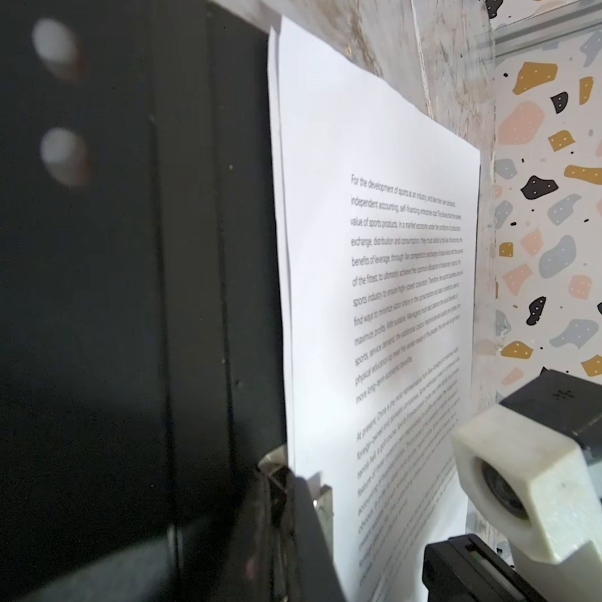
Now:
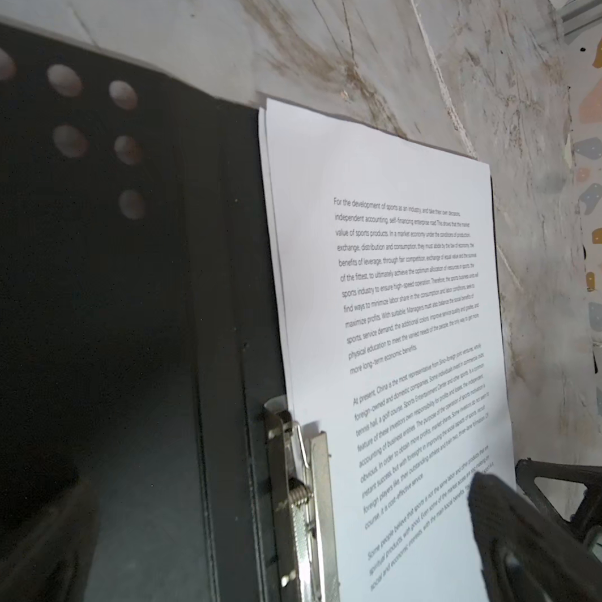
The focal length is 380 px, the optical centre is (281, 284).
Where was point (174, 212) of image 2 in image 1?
[147, 158]
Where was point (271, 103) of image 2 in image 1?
[287, 26]
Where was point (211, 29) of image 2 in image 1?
out of view
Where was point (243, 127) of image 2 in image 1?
[248, 51]
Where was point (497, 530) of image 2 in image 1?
on the gripper
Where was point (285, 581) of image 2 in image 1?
out of view
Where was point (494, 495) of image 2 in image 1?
on the gripper
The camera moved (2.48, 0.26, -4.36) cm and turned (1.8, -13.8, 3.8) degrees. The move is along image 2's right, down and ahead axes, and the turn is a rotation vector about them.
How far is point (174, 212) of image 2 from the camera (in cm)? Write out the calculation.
Same point in image 1: (147, 158)
Lens distortion: small, but non-square pixels can throw off triangulation
Depth by eye ≈ 11.8 cm
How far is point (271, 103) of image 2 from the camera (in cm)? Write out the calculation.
Same point in image 1: (287, 26)
Lens distortion: small, but non-square pixels can throw off triangulation
Depth by eye ≈ 14.8 cm
